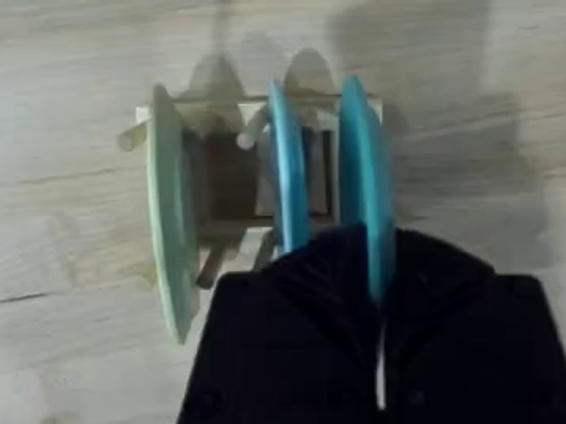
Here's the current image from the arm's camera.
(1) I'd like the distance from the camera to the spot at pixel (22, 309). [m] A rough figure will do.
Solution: roughly 0.36 m
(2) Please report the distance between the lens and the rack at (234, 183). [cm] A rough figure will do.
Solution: roughly 33 cm
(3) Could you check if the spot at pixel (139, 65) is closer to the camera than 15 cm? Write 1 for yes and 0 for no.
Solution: 0
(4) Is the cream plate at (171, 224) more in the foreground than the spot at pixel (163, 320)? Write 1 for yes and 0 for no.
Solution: 1
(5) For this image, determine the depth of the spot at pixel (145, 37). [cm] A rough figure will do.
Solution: roughly 31 cm
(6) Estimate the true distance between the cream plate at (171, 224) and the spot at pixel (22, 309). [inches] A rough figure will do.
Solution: roughly 7 in
